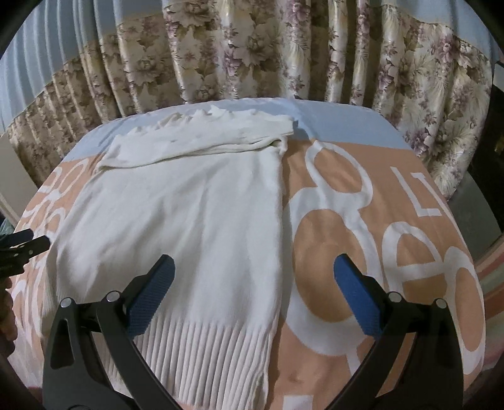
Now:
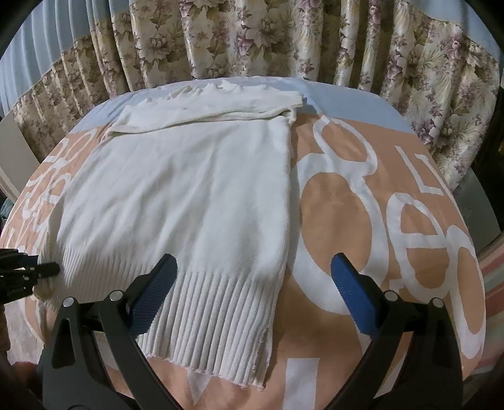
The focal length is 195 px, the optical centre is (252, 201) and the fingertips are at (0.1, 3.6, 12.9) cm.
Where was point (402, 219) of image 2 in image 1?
[398, 252]
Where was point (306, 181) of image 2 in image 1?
[298, 222]
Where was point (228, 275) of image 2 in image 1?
[224, 326]
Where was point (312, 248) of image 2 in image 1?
[306, 296]
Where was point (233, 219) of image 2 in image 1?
[226, 271]
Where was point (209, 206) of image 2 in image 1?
[201, 255]
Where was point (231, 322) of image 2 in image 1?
[229, 367]
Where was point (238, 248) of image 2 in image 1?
[232, 300]
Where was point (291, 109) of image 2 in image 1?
[281, 138]
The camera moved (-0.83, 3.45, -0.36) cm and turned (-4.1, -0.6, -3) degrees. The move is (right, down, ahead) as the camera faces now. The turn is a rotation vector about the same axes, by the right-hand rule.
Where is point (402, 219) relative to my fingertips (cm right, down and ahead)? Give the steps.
Same point in image 1: (398, 252)
Lens distortion: too large to triangulate
Depth ≈ 18.0 cm
Right of the camera ≈ 17.8 cm
Down from the camera ≈ 2.2 cm
Offset = (right, down, depth) − fingertips = (17.8, 2.2, 18.0) − (0.1, 3.6, 12.9) = (17.7, -1.4, 5.1) cm
If I closed now, would that point be between the fingertips? no
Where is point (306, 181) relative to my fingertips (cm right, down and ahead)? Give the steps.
Same point in image 1: (298, 222)
Lens distortion: small
Corrected for the turn = (298, 222) rotated by (4.1, 0.6, 3) degrees = (299, 210)
Shift in y = 210 − 181 = 29 px
Pixels from centre = 210 − 201 = 9 px
Depth = (focal length × move down − pixels from centre × move ahead) ÷ shift = (195 × 3.45 − 9 × (-0.36)) ÷ 29 = (672.75 − (-3.24)) ÷ 29 = 675.99 ÷ 29 = 23.3 cm
Right of the camera ≈ 6.6 cm
Down from the camera ≈ -2.5 cm
Offset = (right, down, depth) − fingertips = (6.6, -2.5, 23.3) − (0.1, 3.6, 12.9) = (6.5, -6.1, 10.4) cm
If I closed now, would that point be between the fingertips? no
